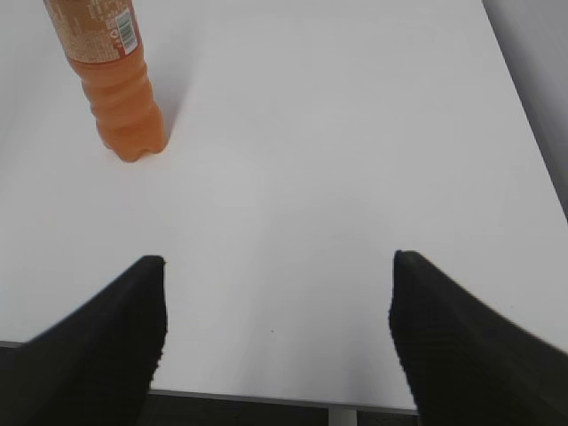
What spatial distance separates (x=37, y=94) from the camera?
0.470m

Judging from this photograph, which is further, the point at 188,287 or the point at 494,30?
the point at 494,30

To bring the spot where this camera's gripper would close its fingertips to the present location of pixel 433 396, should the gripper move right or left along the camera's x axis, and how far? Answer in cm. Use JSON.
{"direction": "right", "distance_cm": 3.3}

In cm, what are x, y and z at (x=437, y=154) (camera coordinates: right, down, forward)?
(15.5, -4.3, 44.8)

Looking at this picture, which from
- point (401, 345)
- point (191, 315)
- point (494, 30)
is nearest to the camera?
point (401, 345)

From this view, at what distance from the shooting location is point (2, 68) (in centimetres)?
49.3

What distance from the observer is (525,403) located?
0.060m

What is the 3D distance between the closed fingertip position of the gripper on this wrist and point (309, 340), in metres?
0.221

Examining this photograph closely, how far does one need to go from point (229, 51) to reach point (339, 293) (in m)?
0.336

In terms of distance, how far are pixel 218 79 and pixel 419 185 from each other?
255 mm

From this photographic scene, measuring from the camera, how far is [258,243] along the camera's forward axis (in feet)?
1.225

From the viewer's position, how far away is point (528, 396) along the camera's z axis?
0.061 meters

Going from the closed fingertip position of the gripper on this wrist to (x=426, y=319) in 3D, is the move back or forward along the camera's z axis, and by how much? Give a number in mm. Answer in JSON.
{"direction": "back", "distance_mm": 24}

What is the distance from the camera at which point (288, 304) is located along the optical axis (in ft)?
1.120

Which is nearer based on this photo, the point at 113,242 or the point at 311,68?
the point at 113,242

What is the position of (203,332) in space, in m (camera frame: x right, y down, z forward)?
(-0.061, 0.101, 0.325)

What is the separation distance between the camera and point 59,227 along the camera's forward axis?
37.2cm

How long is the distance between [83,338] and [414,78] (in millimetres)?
511

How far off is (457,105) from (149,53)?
0.366 meters

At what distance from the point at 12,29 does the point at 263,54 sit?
1.013 ft

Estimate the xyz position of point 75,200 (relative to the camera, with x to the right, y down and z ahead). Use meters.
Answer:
(-0.187, 0.003, 0.390)

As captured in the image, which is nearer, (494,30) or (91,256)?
(91,256)

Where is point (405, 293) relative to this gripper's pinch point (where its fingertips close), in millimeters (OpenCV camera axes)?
(31, -1, -12)

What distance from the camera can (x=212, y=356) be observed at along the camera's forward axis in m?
0.315

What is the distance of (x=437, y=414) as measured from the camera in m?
0.094

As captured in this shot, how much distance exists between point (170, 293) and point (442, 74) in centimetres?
40.3

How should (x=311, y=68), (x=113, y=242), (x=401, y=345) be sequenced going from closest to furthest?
(x=401, y=345) < (x=113, y=242) < (x=311, y=68)
